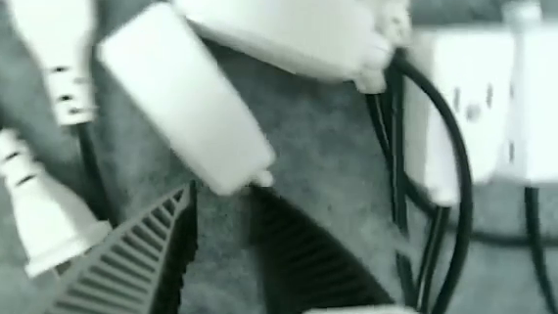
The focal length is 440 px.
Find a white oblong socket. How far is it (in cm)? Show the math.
Location: (185, 100)
Edges: (127, 22), (255, 181)
Size in pixels = √((255 − 127)² + (181 − 22)²) = 204 px
Real size ≈ 4.7 cm
Depth = focal length × real size / size in pixels = 440 × 4.7 / 204 = 10.1 cm
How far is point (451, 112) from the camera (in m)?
0.111
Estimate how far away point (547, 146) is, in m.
0.116
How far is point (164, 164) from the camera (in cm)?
11.7
